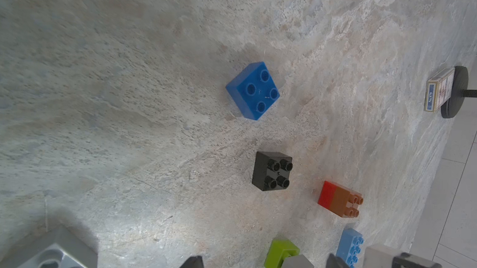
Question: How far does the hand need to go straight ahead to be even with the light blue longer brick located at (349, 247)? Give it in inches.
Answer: Approximately 6.3 in

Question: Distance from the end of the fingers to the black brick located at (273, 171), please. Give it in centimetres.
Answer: Approximately 9.9 cm

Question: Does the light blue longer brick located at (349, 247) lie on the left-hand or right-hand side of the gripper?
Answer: Right

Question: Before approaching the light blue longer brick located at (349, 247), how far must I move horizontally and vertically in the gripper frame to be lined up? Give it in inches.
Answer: 5.2 in to the right and 7.5 in down

